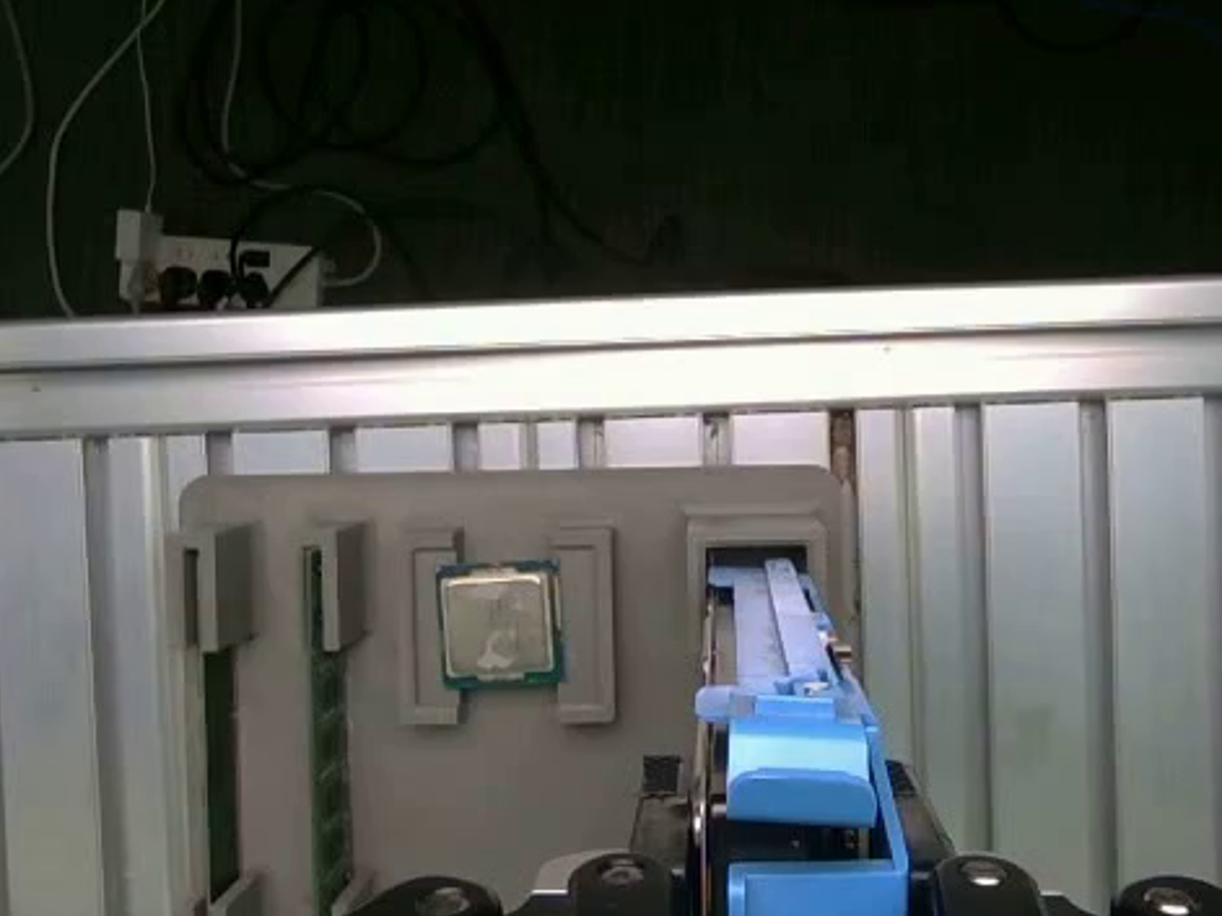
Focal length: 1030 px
The processor at pixel (499, 624) has a depth from the camera of thirty centimetres.
In camera coordinates, the disk at pixel (771, 639) has a depth of twenty centimetres.
Straight-line distance, the processor at pixel (499, 624) to the grey holder plate at pixel (598, 777): six centimetres.
The processor at pixel (499, 624) is approximately four centimetres in width.
